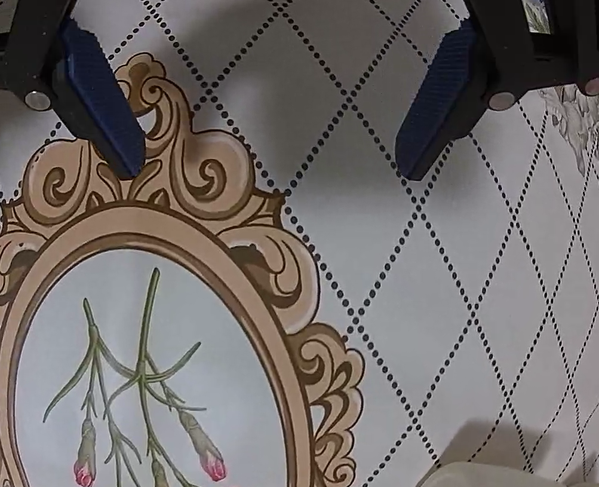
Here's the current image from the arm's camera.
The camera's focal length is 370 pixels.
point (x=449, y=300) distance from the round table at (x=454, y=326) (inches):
0.6
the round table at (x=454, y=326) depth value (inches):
7.2
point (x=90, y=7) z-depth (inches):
6.1
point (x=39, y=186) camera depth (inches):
5.8
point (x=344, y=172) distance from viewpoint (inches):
6.9
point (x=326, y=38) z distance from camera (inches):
7.0
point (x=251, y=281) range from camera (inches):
6.4
